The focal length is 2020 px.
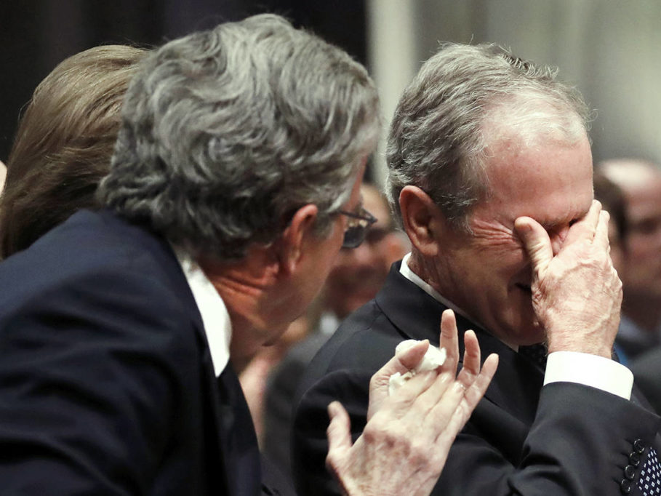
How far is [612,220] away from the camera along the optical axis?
8691 mm

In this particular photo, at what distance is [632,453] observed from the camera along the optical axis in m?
3.41

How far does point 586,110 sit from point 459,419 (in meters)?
1.06

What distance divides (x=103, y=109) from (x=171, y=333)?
102 cm

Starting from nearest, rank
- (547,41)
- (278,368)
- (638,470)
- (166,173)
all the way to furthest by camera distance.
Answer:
(166,173) → (638,470) → (278,368) → (547,41)

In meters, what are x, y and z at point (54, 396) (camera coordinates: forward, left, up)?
(2.56, 0.35, -0.19)

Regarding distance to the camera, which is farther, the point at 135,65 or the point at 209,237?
the point at 135,65

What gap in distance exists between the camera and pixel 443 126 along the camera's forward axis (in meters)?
3.82

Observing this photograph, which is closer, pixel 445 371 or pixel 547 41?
pixel 445 371

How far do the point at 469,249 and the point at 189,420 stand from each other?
1.13m

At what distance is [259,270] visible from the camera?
10.0 ft

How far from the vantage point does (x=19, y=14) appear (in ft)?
26.5

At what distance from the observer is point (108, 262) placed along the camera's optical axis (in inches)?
108

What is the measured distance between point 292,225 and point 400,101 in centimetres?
111

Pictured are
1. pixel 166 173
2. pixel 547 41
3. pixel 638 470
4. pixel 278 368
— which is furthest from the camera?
pixel 547 41

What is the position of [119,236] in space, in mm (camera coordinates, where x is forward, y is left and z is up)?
(2882, 301, 17)

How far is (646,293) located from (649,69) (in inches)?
146

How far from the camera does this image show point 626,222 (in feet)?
28.8

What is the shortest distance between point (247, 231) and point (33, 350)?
452mm

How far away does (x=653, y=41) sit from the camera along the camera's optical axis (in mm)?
12345

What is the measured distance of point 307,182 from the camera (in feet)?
9.74

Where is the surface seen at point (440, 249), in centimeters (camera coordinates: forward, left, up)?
(388, -21, 0)

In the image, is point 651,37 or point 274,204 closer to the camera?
point 274,204
